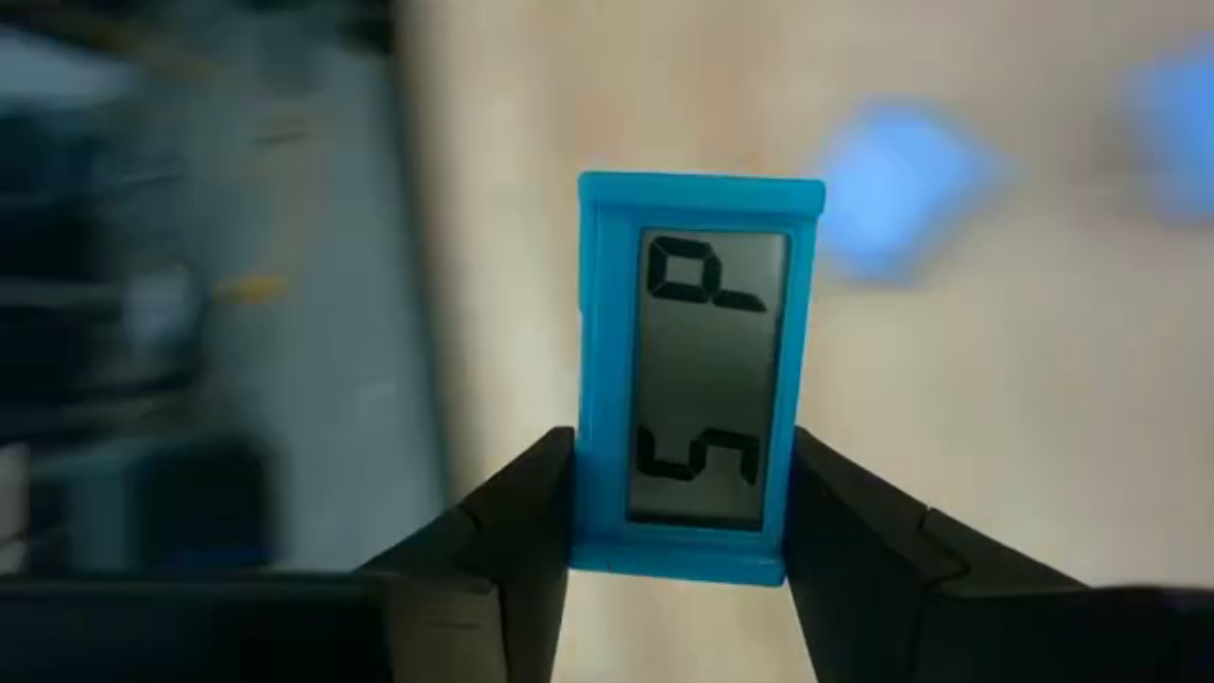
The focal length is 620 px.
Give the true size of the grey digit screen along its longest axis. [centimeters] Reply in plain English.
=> It measures roughly 4.3 cm.
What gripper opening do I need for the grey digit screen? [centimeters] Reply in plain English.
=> Somewhere near 2.0 cm.
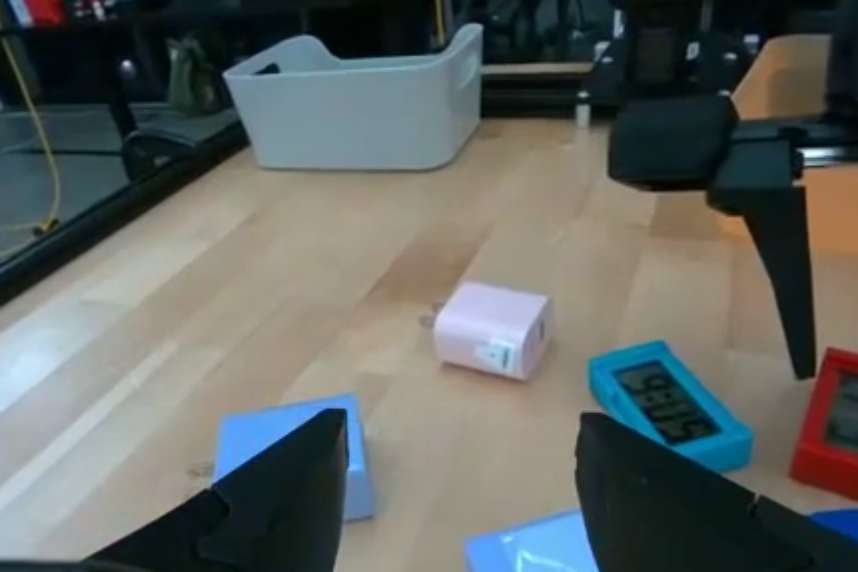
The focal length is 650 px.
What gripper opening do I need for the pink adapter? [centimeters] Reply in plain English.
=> Somewhere near 5.1 cm.
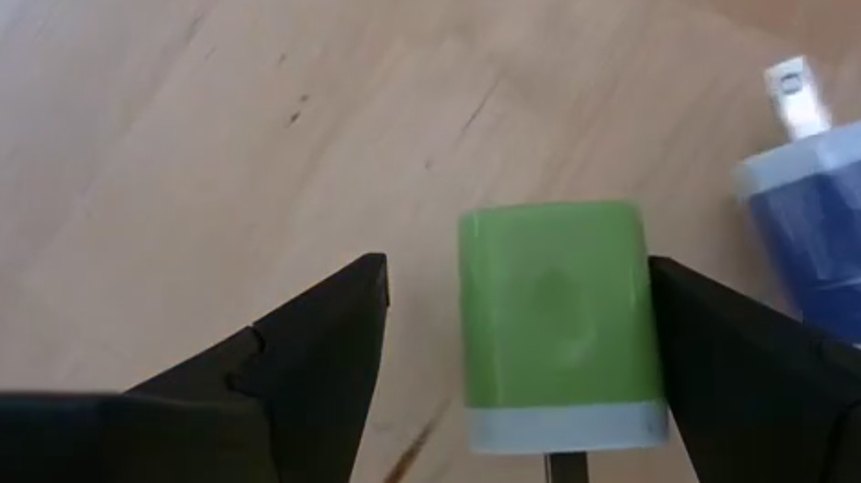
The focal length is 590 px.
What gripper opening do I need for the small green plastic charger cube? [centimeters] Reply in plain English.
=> Somewhere near 3.0 cm.
